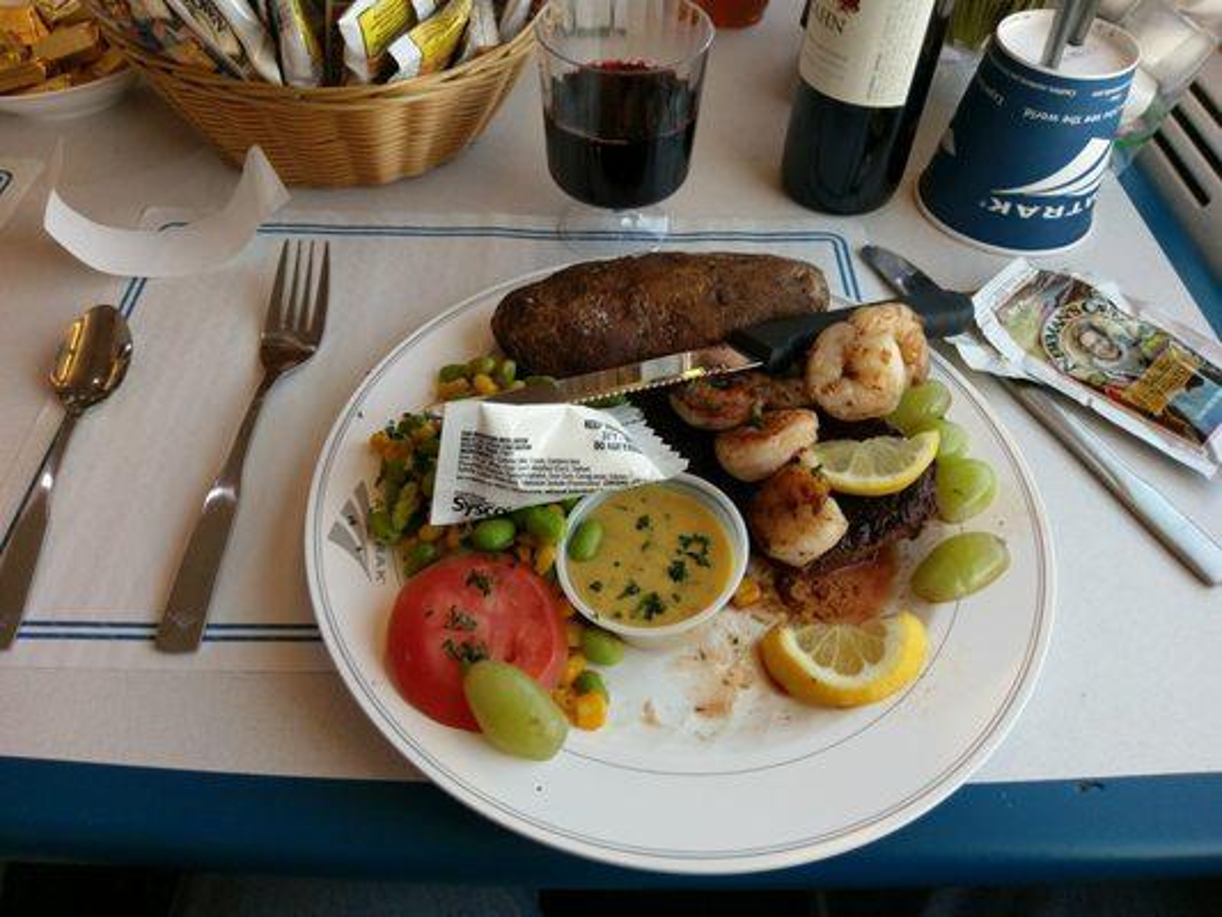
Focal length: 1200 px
camera depth of the white plate located at column 656, row 698	0.39 m
nearer the camera, the wicker basket located at column 338, row 118 or the foil packet located at column 539, row 457	The foil packet
estimated 3D distance, the dinner knife located at column 737, row 354 to the foil packet located at column 539, row 457	0.09 m
